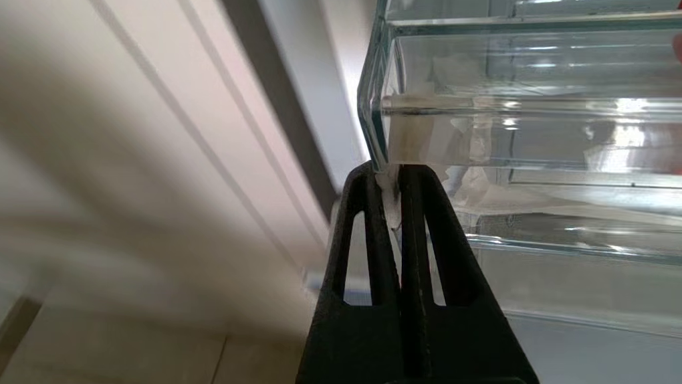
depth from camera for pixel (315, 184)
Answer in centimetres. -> 37.1
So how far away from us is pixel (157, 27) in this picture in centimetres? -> 24.9
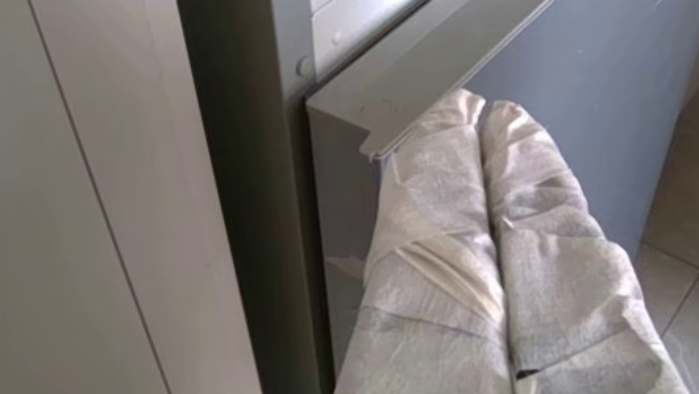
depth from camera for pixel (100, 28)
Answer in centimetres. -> 37.3
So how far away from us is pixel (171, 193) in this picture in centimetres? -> 46.4
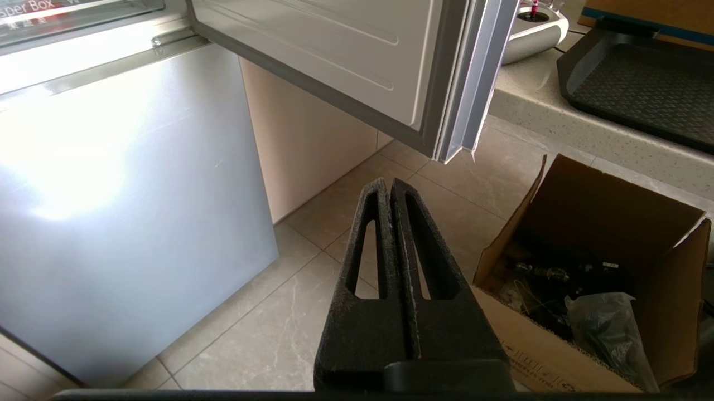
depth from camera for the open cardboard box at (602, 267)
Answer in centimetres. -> 128.3
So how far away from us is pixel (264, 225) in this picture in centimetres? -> 112.8
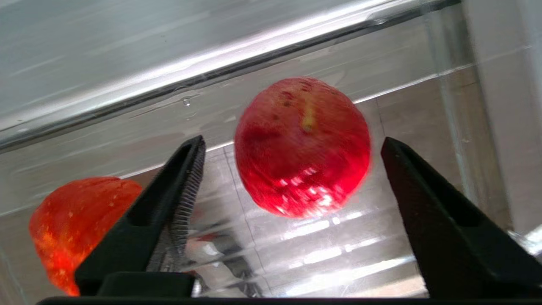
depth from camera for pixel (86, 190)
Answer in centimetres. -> 15.5
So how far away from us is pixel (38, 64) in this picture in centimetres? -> 20.9
